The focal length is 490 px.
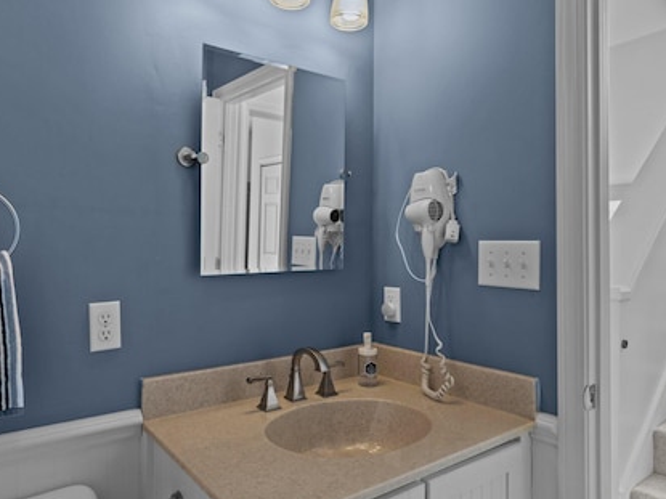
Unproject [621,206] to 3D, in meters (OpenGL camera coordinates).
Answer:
(1.35, 0.21, -2.40)

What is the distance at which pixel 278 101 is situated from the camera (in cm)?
145

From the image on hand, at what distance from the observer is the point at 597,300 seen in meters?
1.23

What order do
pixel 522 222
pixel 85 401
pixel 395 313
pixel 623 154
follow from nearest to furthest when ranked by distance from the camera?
pixel 85 401, pixel 522 222, pixel 395 313, pixel 623 154

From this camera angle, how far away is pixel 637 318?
2.26 meters

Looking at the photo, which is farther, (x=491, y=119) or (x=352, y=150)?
(x=352, y=150)

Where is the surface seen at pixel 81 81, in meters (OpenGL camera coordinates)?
(-0.60, 0.40, -1.10)

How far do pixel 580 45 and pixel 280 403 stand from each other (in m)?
1.18

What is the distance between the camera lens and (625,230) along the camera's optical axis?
237 cm

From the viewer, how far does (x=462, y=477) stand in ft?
3.54

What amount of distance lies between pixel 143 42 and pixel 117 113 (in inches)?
7.9

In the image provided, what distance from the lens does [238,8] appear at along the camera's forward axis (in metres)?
1.37

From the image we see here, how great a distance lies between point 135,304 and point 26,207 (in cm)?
33

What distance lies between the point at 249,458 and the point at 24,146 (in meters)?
0.84

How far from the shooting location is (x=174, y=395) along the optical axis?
124 cm

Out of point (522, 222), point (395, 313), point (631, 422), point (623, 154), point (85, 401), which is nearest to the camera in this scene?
point (85, 401)

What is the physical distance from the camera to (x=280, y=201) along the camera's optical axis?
1464mm

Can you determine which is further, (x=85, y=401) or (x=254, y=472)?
(x=85, y=401)

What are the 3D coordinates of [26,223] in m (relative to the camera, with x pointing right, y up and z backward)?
(-0.68, 0.06, -1.03)

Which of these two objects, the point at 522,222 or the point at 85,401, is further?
the point at 522,222

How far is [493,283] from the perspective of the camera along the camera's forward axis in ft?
4.48

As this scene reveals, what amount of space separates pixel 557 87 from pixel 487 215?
363 mm

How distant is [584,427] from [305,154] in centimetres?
104
